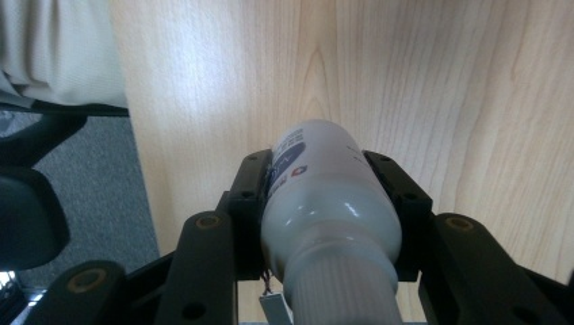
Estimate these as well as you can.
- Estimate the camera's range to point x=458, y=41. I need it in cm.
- It's roughly 18.2 centimetres from the lens.
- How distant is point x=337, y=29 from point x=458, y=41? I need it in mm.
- Around 76 millimetres.
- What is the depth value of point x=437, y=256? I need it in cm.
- I'd say 6.7 centimetres.
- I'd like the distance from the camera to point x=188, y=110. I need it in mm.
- The camera is 199 millimetres from point x=188, y=110.
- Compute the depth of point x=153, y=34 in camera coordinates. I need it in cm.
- Somewhere near 18.1 centimetres.
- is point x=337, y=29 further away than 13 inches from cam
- Nope
